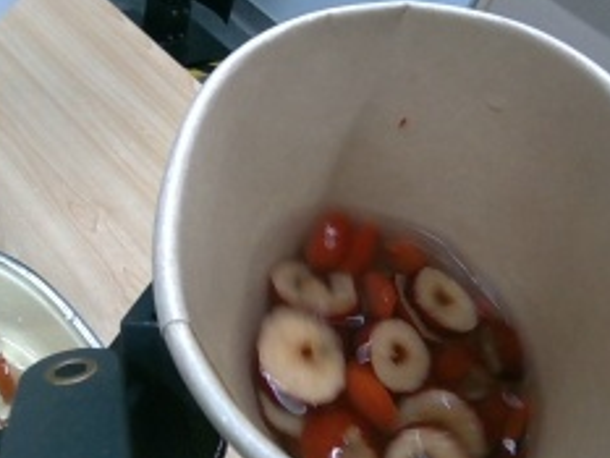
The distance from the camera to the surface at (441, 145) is twelve centimetres.
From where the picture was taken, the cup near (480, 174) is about twelve centimetres away.
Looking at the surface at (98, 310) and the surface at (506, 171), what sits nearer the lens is the surface at (506, 171).
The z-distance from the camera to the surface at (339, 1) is one hundred sixty-four centimetres.
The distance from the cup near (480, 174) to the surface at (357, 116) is three centimetres.
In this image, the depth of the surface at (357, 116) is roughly twelve centimetres.
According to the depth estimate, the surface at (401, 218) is fourteen centimetres from the camera.
